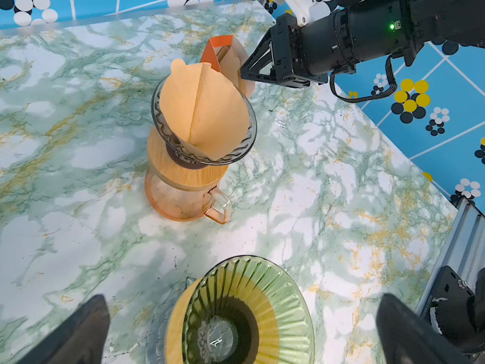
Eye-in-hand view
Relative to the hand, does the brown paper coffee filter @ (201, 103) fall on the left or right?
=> Left.
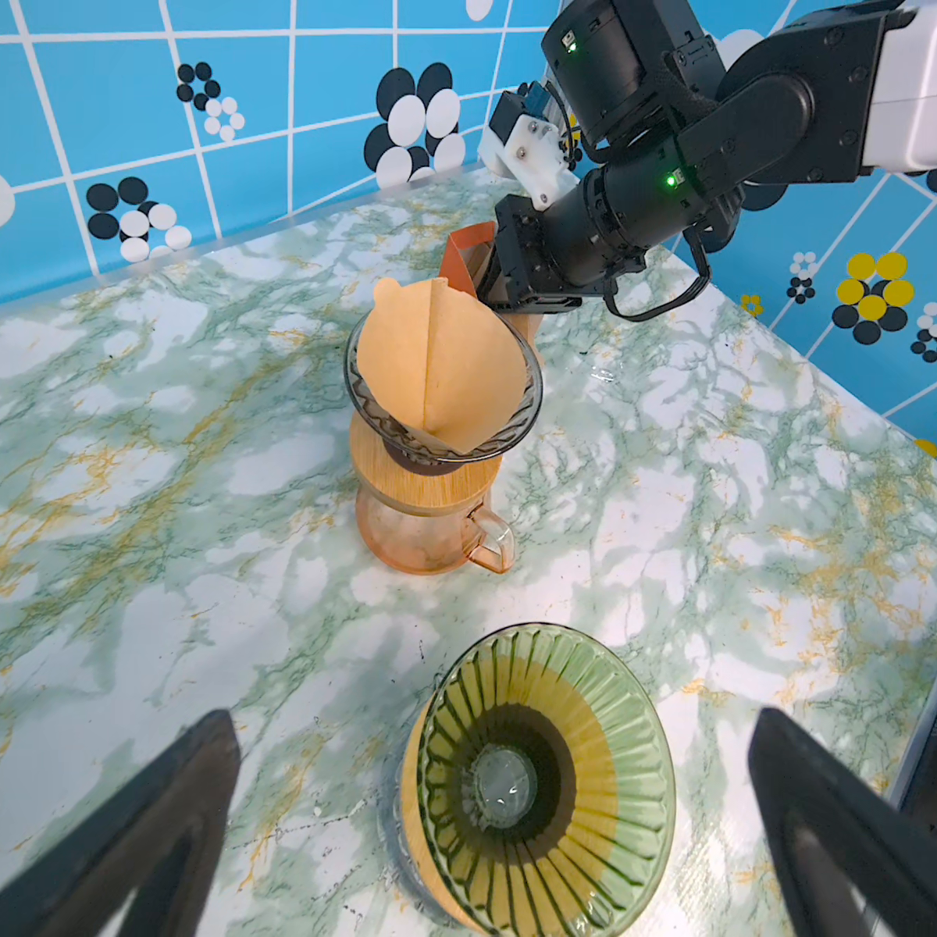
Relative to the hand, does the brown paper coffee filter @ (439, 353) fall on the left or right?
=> Left.
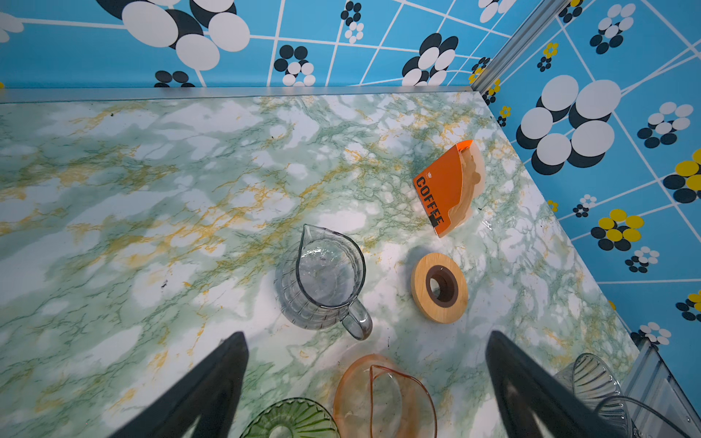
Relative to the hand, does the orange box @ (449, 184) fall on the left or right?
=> Right.
